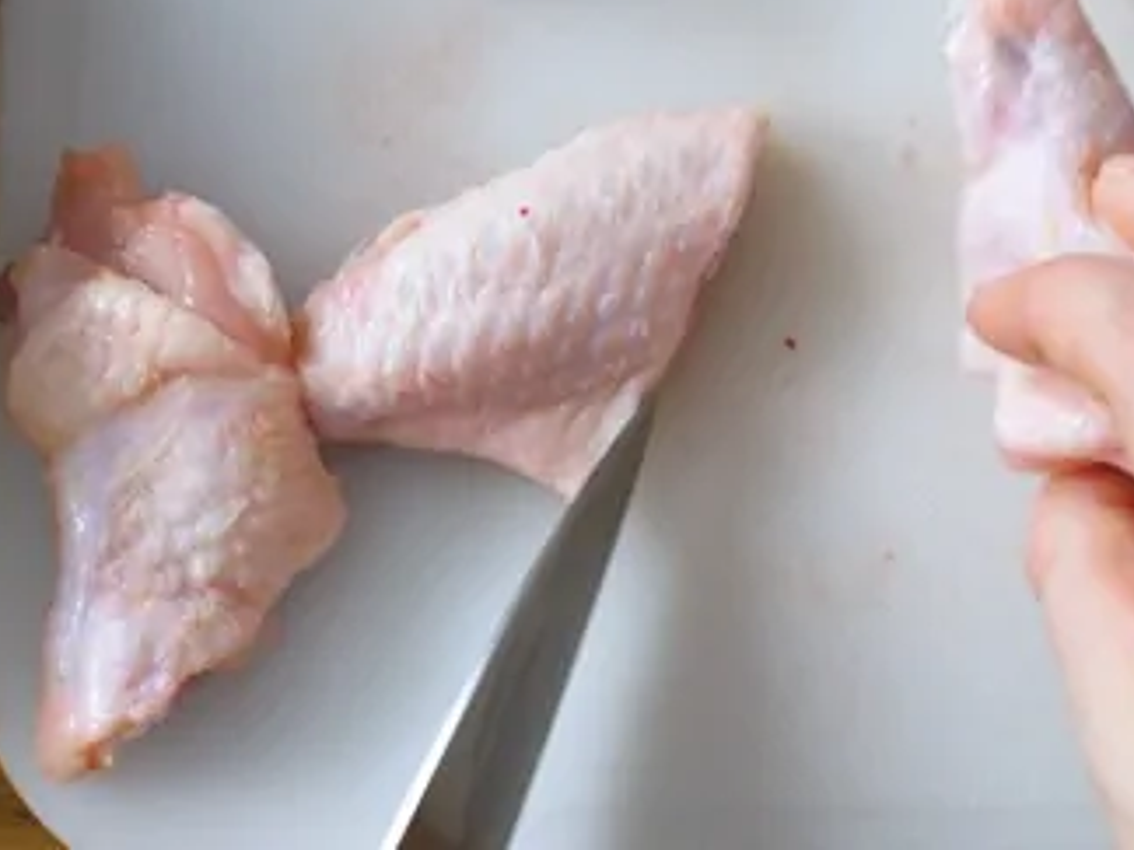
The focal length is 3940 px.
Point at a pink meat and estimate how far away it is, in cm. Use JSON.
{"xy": [155, 452], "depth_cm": 60.9}
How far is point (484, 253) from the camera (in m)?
0.62
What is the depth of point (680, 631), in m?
0.62
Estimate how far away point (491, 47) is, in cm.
64.5
